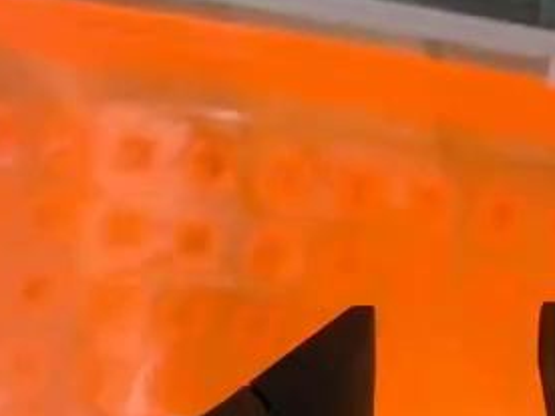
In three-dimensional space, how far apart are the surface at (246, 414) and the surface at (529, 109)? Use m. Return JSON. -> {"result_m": 0.100}
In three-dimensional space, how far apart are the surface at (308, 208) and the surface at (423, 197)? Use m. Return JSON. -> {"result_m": 0.025}
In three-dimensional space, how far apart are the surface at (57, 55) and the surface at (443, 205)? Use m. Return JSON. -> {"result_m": 0.089}
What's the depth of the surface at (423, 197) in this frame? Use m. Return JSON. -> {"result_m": 0.140}
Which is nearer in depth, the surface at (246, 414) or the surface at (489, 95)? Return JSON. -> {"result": "surface at (246, 414)"}
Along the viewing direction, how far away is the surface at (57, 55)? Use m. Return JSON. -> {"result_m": 0.150}
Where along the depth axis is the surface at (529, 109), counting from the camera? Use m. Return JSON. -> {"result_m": 0.137}
